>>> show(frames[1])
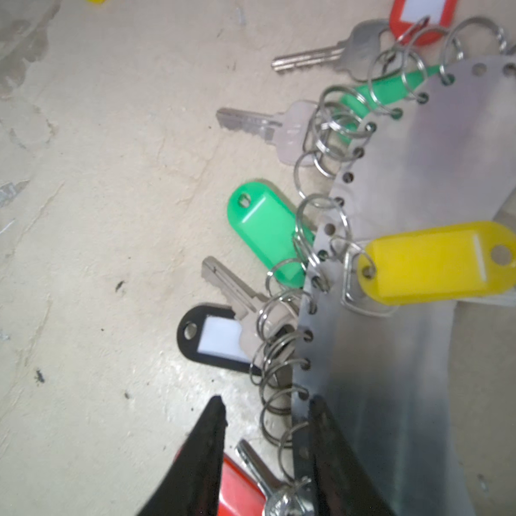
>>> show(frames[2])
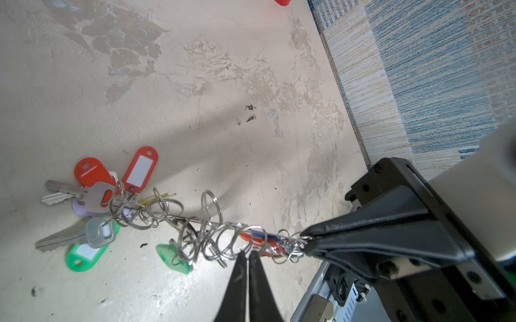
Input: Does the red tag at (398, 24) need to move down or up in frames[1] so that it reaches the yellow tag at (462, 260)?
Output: Down.
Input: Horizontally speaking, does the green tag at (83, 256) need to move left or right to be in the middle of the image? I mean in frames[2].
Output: Right.
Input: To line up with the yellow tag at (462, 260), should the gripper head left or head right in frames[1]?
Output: Right.
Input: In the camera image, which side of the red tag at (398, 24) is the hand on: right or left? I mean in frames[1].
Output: Left.
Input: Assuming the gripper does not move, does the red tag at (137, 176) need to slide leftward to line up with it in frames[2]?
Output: No.
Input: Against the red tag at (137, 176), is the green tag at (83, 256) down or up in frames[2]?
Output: Down.
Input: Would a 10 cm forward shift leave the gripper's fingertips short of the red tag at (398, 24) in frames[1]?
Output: No.
